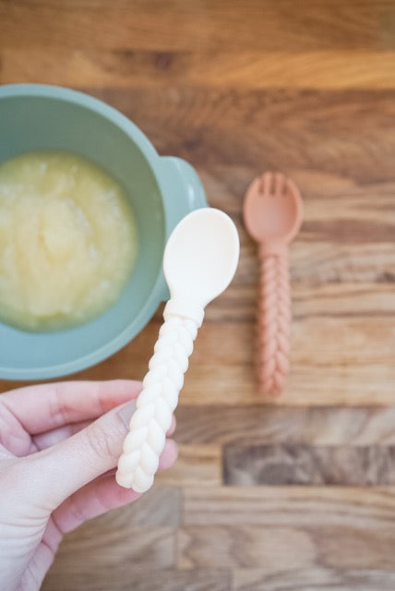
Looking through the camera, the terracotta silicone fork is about 22.2 inches away.
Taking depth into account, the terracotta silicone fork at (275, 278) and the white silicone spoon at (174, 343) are 6.0 inches apart.
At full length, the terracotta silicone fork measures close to 5.2 inches.
